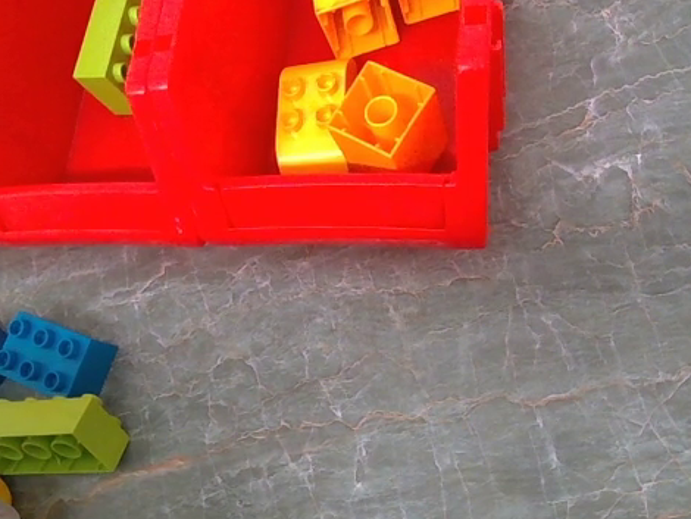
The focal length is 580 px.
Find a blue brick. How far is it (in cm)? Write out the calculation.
Pixel: (47, 358)
Edge pixels: (6, 342), (105, 379)
Apparent size = sqrt((105 - 6)^2 + (379 - 342)^2) = 106 px
Actual size ≈ 5.1 cm
Depth = focal length * actual size / apparent size = 580 * 5.1 / 106 = 27.9 cm
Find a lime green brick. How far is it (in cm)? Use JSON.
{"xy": [58, 435], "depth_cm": 24.8}
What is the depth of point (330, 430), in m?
0.246
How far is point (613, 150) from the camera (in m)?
0.239
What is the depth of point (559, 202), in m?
0.241
